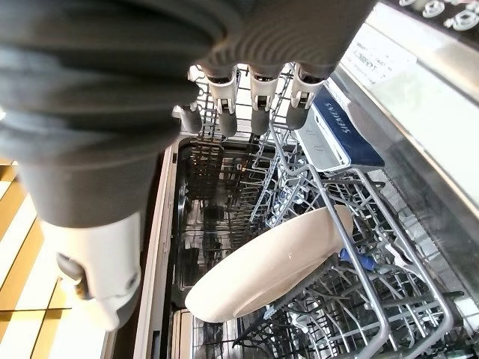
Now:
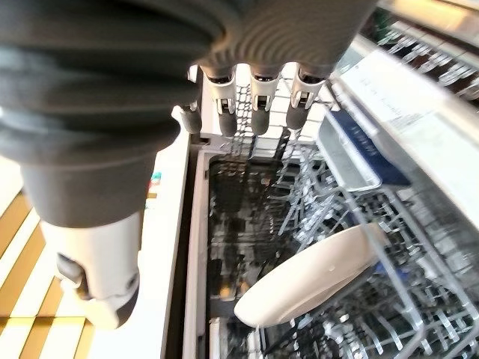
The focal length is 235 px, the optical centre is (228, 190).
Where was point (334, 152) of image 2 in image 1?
[307, 131]
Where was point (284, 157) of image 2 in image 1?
[260, 141]
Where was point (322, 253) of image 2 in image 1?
[281, 238]
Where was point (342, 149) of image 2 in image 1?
[316, 129]
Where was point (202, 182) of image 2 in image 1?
[170, 165]
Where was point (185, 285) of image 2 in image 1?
[144, 275]
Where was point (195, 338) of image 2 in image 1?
[148, 333]
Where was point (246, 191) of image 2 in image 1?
[221, 176]
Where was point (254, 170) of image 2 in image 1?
[229, 154]
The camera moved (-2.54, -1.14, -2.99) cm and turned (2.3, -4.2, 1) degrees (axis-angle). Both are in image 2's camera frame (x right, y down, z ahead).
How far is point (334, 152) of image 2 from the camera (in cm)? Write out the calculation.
Match in image 1: (307, 131)
Lens distortion: small
Without the rotation = (307, 131) rotated by (-2.3, 4.2, -1) degrees = (325, 138)
Disparity in y = 138 - 152 = -14 px
Pixels from centre = 138 - 190 = -52 px
Depth = (focal length * move down - pixels from centre * move ahead) / disparity = (235 * (-1.14) - (-52) * (-2.99)) / (-14) = (-267.9 - 155.48) / (-14) = -423.38 / (-14) = 30.2 cm
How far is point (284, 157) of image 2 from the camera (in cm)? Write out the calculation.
Match in image 1: (260, 141)
Lens distortion: small
Without the rotation = (260, 141) rotated by (-2.3, 4.2, -1) degrees = (277, 150)
Disparity in x = 277 - 284 = -7 px, too small to triangulate
Depth by eye ~ 55.8 cm
